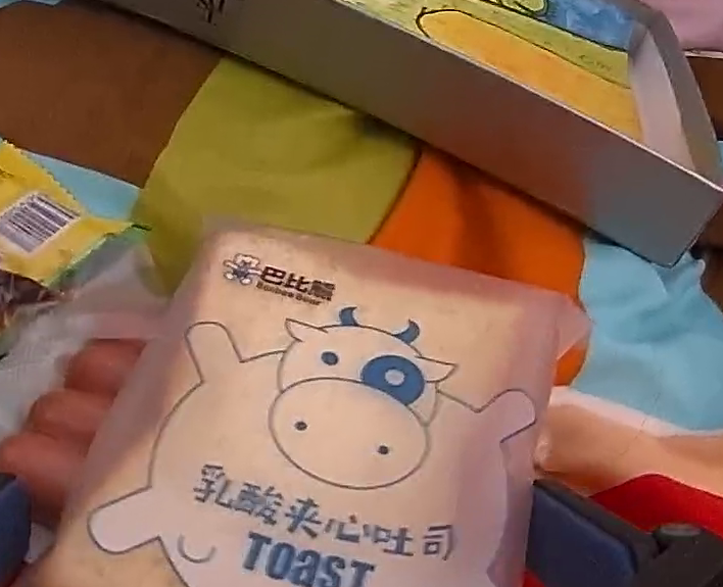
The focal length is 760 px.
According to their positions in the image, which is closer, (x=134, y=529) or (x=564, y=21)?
(x=134, y=529)

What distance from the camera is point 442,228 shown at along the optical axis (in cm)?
24.2

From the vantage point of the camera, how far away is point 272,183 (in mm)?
225

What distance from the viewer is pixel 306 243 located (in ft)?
0.601

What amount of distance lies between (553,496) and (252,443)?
56 millimetres

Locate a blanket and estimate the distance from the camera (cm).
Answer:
[298, 146], 23.6 cm

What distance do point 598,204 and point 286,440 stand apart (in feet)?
0.487

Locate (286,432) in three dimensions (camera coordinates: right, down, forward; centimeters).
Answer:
(-1.4, 2.6, 14.2)

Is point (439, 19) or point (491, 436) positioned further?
point (439, 19)

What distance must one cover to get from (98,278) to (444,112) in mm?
120

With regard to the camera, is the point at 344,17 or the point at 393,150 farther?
the point at 393,150

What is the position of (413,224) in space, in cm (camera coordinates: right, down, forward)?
(1.6, -2.2, 23.8)

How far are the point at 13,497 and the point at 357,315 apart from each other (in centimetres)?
8.3

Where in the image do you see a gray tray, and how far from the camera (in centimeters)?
(472,105), 23.2 centimeters

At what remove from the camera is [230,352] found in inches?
6.04

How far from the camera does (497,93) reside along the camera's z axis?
22.6 centimetres

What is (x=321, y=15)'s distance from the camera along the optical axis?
0.225 m

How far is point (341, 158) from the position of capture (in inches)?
9.48

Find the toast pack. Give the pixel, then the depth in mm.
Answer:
[319, 462], 138 mm

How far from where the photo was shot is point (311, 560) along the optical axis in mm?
123
